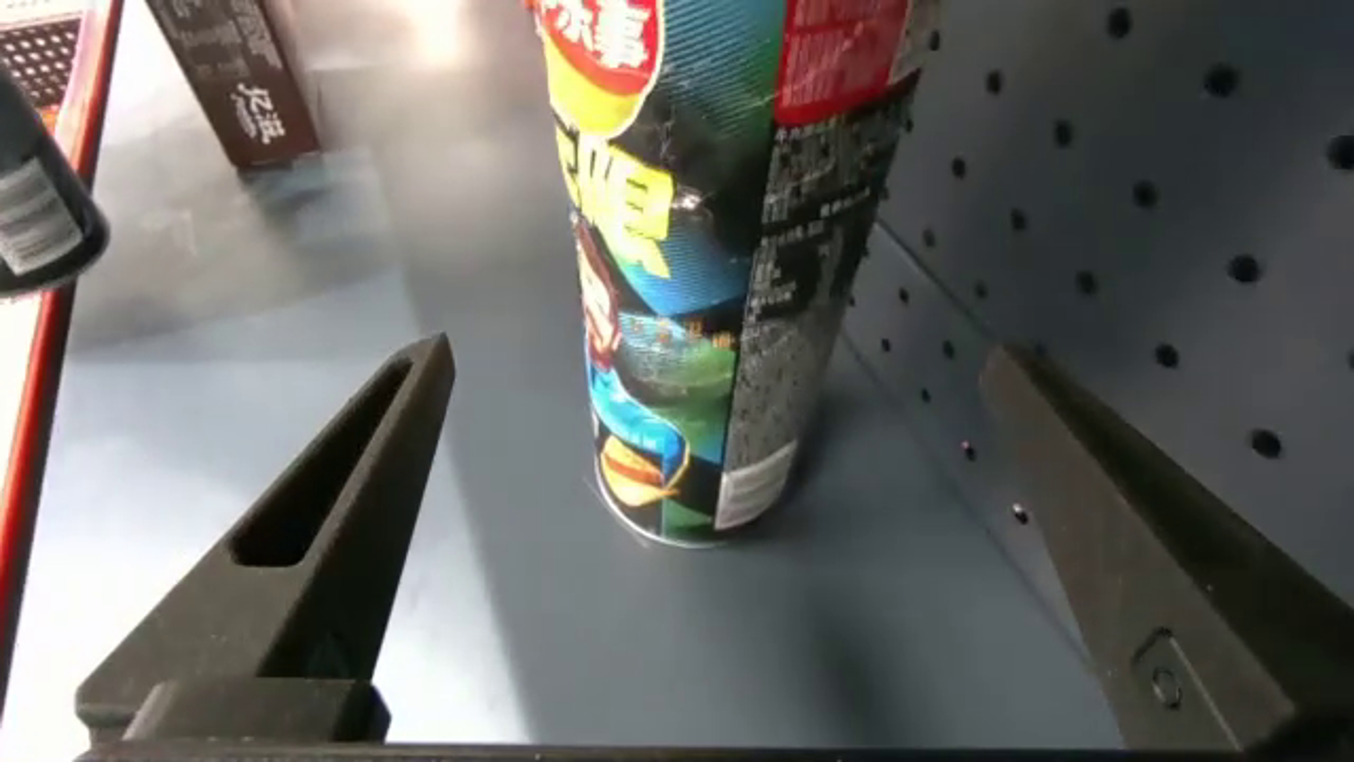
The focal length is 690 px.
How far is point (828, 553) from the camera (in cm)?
23.4
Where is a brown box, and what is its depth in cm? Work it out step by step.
Position in the image: (233, 34)
Endpoints: (193, 88), (296, 58)
Span in pixels = sqrt((296 - 193)^2 + (88 - 58)^2) = 107 px
Physical span: about 4.6 cm
Distance = focal length * physical span / span in pixels = 690 * 4.6 / 107 = 29.7 cm
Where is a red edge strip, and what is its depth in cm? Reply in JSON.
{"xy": [87, 96], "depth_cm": 38.7}
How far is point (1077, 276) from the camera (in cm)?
17.1
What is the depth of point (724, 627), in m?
0.218
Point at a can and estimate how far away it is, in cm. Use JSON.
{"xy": [730, 102], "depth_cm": 10.3}
